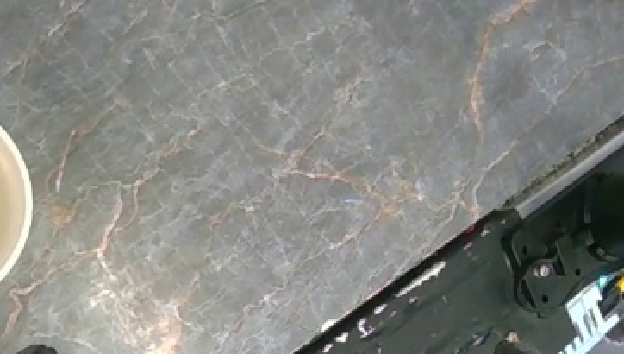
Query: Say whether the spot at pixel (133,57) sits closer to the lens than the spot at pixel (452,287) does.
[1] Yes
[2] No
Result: 1
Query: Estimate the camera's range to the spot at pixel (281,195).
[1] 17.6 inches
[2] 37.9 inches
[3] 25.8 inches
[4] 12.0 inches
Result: 1
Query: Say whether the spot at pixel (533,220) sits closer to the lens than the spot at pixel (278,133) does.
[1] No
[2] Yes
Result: 1
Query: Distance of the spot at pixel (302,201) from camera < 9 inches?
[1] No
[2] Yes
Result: 1
